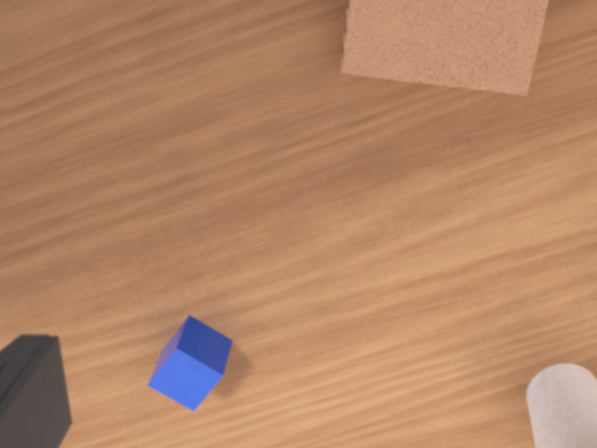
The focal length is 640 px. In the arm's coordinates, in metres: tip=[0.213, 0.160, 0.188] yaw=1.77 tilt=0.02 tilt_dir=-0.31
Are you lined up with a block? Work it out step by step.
Block: pixel (191, 363)
Spot straight below the gripper: (346, 47)
Offset right in the image ≈ -0.090 m
Offset up in the image ≈ -0.187 m
Image right, in the arm's axes = (cos(yaw), sin(yaw)) = (cos(1.77), sin(1.77)) = (-0.198, 0.980)
Image up, in the arm's axes = (-sin(yaw), cos(yaw)) = (-0.980, -0.198)
Move = offset right × image right + offset up × image up = -0.090 × (-0.198, 0.980) + (-0.187) × (-0.980, -0.198) = (0.201, -0.051) m
Target = tip + move = (0.213, 0.160) + (0.201, -0.051) = (0.414, 0.109) m
Distance to move = √(0.201² + (-0.051)²) = 0.207 m
Lined up (within 0.02 m)? 0.207 ≥ 0.02, so no
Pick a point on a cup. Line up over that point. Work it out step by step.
Cup: pixel (574, 435)
Spot straight below the gripper: (346, 47)
Offset right in the image ≈ 0.130 m
Offset up in the image ≈ -0.207 m
Image right, in the arm's axes = (cos(yaw), sin(yaw)) = (cos(1.77), sin(1.77)) = (-0.198, 0.980)
Image up, in the arm's axes = (-sin(yaw), cos(yaw)) = (-0.980, -0.198)
Move = offset right × image right + offset up × image up = 0.130 × (-0.198, 0.980) + (-0.207) × (-0.980, -0.198) = (0.177, 0.168) m
Target = tip + move = (0.213, 0.160) + (0.177, 0.168) = (0.390, 0.328) m
Distance to move = √(0.177² + 0.168²) = 0.244 m
Lined up to begin with (within 0.02 m)? 0.244 ≥ 0.02, so no
